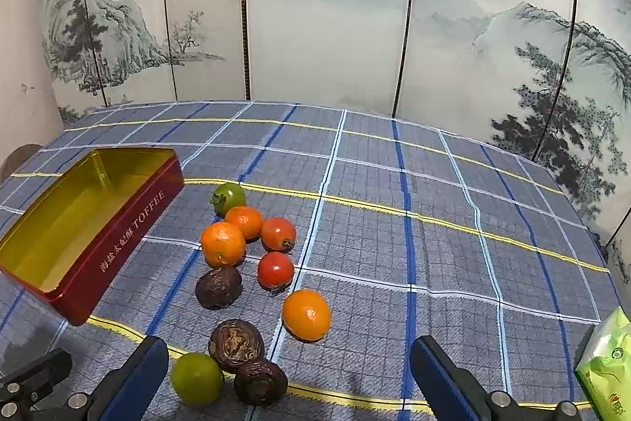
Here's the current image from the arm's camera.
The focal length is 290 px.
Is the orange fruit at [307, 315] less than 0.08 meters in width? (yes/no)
Yes.
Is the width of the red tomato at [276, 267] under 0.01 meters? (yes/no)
No.
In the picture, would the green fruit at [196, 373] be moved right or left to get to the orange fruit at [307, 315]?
Right.
